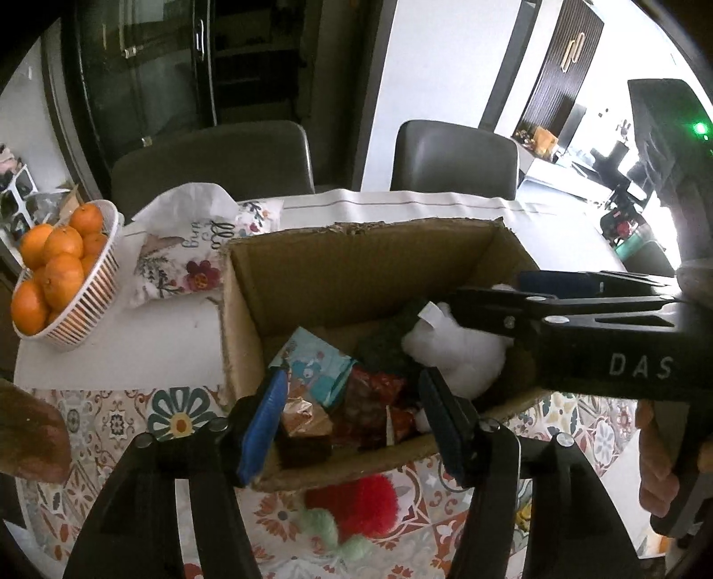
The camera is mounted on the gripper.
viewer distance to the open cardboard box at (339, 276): 0.219 metres
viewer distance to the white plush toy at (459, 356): 0.210 metres
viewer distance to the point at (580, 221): 0.580 metres
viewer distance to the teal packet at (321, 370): 0.235 metres
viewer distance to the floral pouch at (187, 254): 0.268 metres
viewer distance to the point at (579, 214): 0.609 metres
